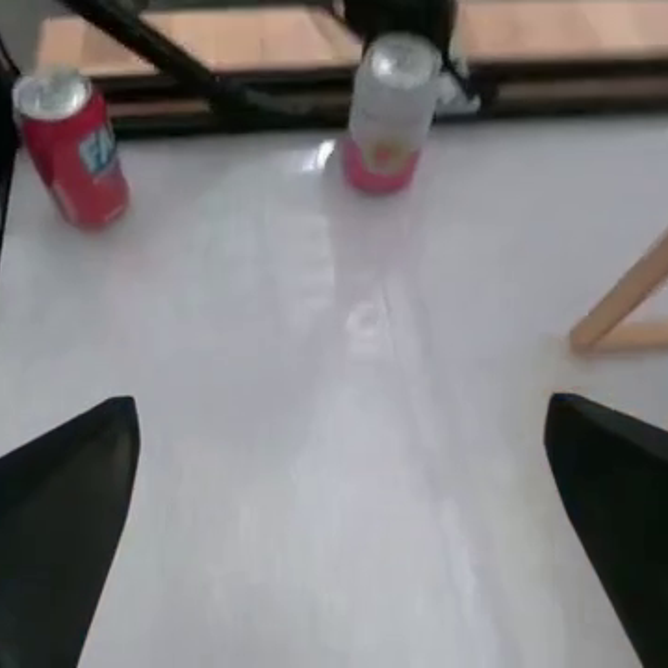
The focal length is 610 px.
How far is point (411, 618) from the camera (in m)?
0.382
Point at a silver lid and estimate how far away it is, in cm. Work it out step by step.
Position in the image: (51, 93)
Opposite edges: (13, 94), (89, 94)
Size in the image = 89 - 13 = 76 px
True size ≈ 5.2 cm
Depth = focal length · true size / size in the image = 610 · 5.2 / 76 = 41.7 cm
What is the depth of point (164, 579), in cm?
38.9
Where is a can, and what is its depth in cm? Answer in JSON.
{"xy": [67, 130], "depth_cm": 42.0}
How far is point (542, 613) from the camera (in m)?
0.385
